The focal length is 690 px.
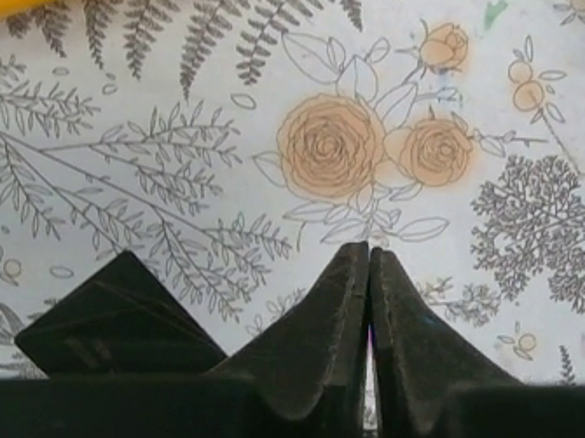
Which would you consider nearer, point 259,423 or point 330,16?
point 259,423

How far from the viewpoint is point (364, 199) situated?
26.1cm

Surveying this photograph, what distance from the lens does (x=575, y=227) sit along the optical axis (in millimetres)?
269

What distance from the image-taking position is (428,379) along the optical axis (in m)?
0.078

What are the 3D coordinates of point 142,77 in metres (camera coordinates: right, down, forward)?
(-0.052, -0.050, 0.246)

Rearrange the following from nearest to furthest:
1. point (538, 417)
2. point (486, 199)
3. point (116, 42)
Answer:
point (538, 417) < point (116, 42) < point (486, 199)

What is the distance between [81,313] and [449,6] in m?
0.177

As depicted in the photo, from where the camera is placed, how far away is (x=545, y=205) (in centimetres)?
26.6

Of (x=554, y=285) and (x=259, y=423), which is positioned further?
(x=554, y=285)

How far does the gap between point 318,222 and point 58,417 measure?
228mm

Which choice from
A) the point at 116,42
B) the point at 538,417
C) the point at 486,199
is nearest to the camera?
the point at 538,417

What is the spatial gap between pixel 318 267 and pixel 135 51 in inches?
4.06

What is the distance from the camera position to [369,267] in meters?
0.128

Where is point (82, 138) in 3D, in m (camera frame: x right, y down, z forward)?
(-0.073, -0.029, 0.249)

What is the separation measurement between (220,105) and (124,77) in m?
0.034

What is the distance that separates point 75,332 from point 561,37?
0.214 meters

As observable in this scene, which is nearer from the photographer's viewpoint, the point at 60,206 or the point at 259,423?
the point at 259,423

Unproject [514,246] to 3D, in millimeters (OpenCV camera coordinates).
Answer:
(90, 11, 269)

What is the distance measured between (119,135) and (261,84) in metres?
0.053

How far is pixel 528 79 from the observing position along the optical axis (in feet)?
0.836

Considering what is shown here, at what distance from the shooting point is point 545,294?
27.5 cm

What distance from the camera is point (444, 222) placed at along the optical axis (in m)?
0.265

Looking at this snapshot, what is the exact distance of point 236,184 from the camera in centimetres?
25.6
